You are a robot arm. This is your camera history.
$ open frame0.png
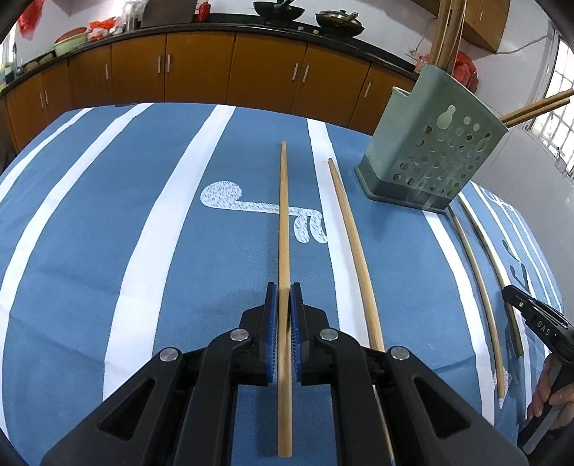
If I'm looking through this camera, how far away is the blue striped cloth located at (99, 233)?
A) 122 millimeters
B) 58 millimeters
A
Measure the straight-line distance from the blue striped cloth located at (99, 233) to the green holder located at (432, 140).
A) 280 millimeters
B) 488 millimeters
A
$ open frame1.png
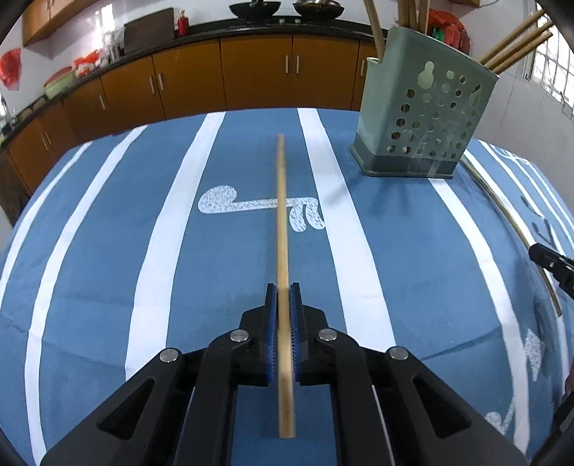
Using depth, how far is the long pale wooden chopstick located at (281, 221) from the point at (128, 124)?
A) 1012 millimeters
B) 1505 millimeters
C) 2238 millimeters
B
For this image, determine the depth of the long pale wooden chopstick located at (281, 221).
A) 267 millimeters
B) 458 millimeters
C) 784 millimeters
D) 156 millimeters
D
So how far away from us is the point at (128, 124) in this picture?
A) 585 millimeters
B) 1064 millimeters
B
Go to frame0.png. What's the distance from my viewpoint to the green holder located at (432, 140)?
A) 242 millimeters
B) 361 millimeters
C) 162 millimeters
C
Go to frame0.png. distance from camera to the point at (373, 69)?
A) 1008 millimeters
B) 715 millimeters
A
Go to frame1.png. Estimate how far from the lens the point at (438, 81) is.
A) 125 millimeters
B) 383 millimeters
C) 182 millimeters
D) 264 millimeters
A
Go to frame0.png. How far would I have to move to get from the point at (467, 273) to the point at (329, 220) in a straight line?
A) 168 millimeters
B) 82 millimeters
A
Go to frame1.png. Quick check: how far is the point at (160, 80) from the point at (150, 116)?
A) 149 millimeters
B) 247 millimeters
B
